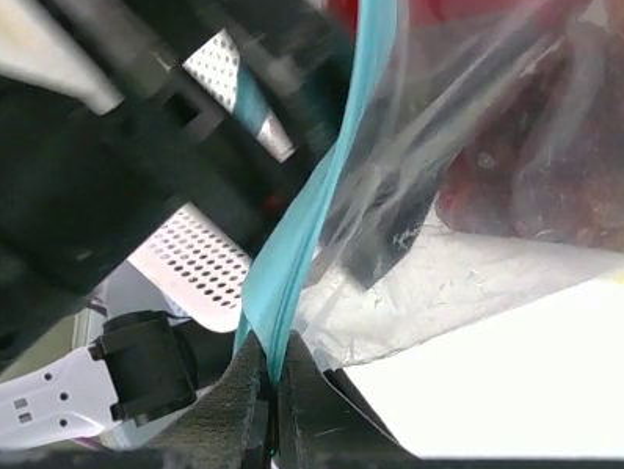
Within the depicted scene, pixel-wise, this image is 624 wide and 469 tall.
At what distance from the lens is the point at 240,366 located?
0.11 meters

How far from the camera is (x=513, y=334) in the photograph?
0.35 meters

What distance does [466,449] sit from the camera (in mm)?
398

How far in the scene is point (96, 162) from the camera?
128 mm

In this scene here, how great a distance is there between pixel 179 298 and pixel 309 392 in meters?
0.40

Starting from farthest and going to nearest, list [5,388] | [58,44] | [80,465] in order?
[5,388] > [58,44] > [80,465]

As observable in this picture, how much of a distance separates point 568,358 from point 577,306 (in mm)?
30

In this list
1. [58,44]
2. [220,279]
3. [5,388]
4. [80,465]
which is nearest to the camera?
[80,465]

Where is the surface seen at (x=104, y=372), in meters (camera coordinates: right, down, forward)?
(-0.161, 0.107, 0.462)

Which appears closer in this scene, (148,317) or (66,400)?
(66,400)

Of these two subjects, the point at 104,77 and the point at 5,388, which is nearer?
the point at 104,77

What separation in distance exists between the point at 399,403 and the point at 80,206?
1.163ft

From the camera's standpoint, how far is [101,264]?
0.14 m

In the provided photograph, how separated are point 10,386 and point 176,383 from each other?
126mm

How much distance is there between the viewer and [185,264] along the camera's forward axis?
0.50m

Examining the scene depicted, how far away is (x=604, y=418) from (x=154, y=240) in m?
0.37

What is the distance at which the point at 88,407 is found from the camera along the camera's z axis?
0.45 meters

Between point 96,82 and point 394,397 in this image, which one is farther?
point 394,397

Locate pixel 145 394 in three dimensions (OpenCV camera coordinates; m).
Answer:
(-0.132, 0.126, 0.473)

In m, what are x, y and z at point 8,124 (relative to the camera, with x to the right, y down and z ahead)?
(-0.061, -0.022, 0.121)

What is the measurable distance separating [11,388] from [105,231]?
13.98 inches

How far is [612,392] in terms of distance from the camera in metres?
0.32

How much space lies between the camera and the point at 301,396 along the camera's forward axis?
0.10 meters
